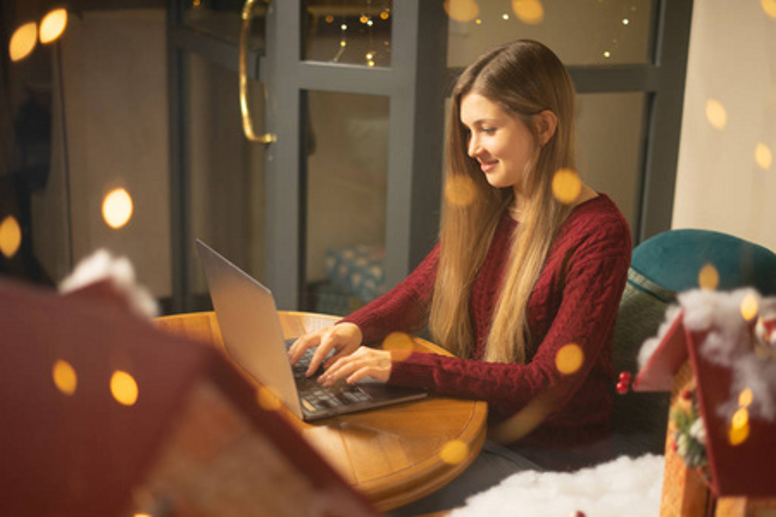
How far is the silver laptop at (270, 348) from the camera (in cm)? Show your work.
Endpoints: (195, 243), (424, 397)
Real size ≈ 40.2 cm
Size in pixels = √((424 − 195)² + (397 − 243)²) = 276 px
Focal length ≈ 830 px
Depth = focal length × real size ÷ size in pixels = 830 × 40.2 ÷ 276 = 120.9 cm
